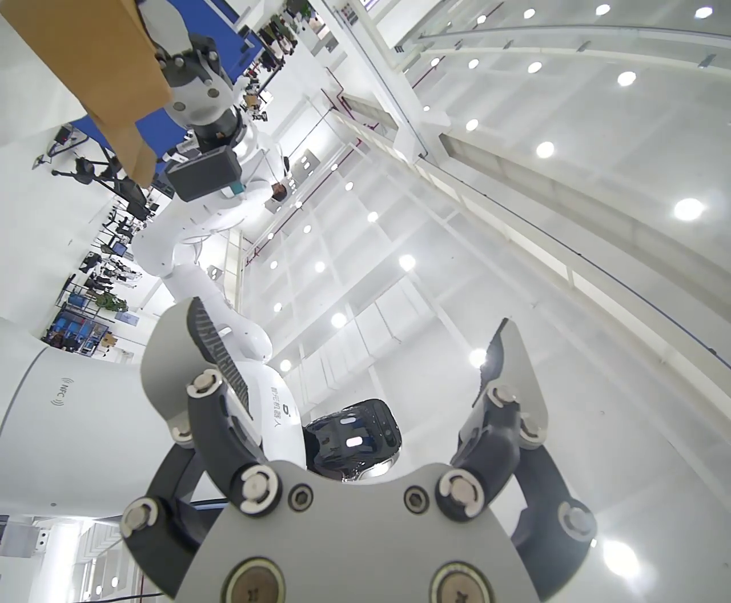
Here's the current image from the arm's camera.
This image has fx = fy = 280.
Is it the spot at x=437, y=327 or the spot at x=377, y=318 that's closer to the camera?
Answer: The spot at x=437, y=327
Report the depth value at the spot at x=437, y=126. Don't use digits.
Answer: Five hundred ninety centimetres
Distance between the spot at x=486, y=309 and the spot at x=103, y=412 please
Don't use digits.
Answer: Four hundred eighty-four centimetres
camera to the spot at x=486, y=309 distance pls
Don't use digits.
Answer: Four hundred forty-nine centimetres
